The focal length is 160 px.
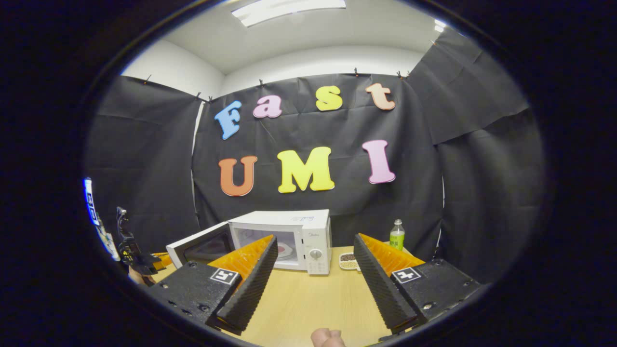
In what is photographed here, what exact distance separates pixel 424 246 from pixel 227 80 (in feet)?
9.026

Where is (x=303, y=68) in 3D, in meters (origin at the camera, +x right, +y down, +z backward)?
(-0.066, -1.229, -1.181)

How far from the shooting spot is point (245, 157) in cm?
98.2

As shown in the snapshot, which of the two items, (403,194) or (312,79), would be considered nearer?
(403,194)

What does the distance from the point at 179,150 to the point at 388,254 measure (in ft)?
4.463

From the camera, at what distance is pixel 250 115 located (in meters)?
1.016

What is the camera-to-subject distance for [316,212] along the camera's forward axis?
71.0cm

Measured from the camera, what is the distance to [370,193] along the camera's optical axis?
853 millimetres

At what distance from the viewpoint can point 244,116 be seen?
1.019 meters

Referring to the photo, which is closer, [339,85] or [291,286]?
[291,286]

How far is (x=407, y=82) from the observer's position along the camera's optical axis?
0.859 meters

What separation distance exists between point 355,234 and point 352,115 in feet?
2.826

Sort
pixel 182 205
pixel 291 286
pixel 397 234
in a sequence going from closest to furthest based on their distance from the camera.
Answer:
pixel 291 286, pixel 397 234, pixel 182 205

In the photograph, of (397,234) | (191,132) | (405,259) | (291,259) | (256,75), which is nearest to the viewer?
(405,259)

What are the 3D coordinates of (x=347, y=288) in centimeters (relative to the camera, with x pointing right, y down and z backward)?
(12.8, 43.1, -38.0)

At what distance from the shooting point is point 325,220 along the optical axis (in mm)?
572

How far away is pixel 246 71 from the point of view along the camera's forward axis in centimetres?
136.4

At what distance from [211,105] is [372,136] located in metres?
1.360

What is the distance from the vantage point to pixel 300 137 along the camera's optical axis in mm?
981

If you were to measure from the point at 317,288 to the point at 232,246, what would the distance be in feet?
1.330

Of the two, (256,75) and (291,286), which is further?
(256,75)

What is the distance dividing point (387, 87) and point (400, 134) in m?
0.474

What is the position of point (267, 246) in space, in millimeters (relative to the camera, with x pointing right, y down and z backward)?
(-38, 71, -122)
